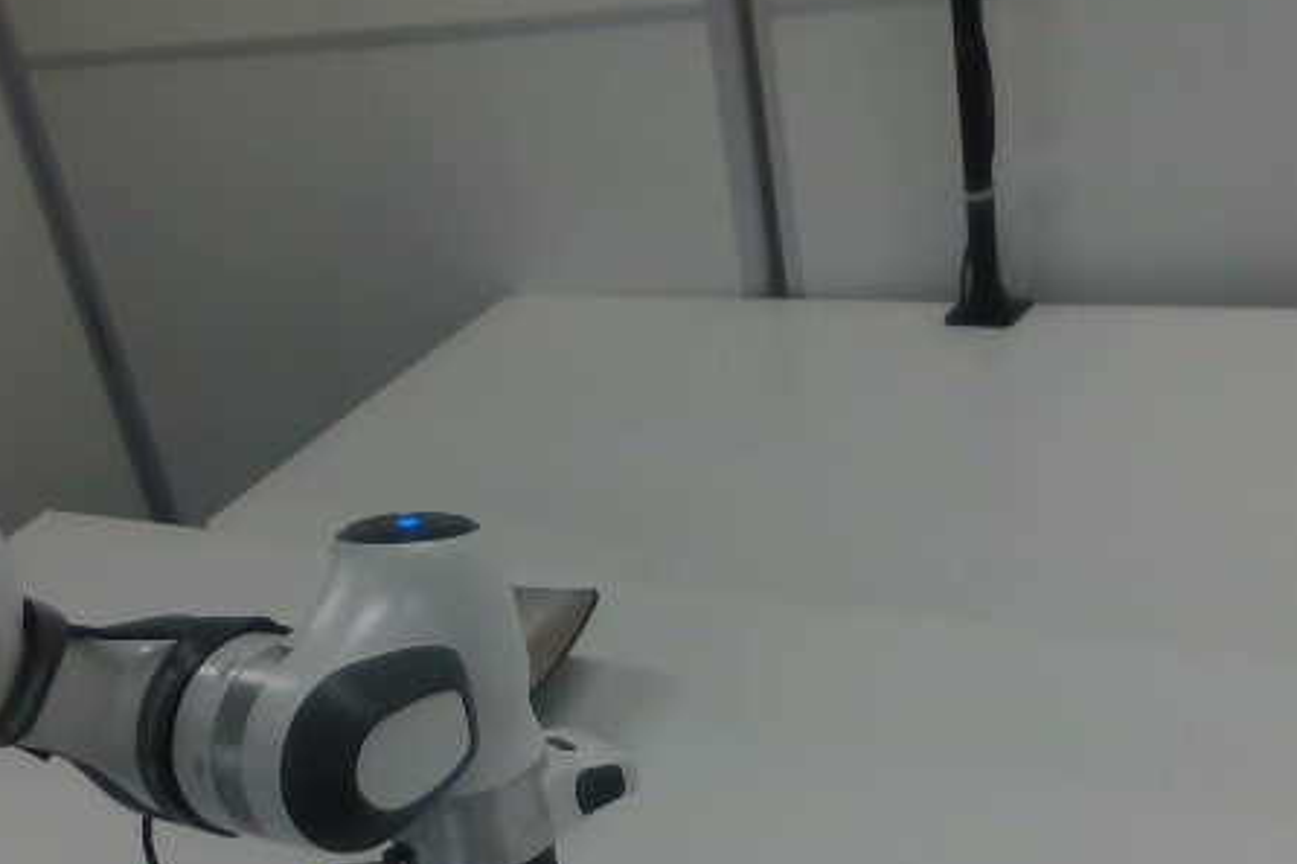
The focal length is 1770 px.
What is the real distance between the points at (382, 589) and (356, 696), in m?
0.06
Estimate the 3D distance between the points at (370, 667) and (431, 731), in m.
0.04
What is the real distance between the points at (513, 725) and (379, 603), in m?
0.10
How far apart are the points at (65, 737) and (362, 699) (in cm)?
14.1
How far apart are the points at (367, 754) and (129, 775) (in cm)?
13.0
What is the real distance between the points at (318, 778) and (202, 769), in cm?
6.3
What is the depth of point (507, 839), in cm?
87.3
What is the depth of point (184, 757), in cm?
79.7
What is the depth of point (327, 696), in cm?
76.8
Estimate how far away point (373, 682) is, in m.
0.78
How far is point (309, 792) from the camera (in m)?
0.77
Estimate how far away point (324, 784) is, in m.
0.77
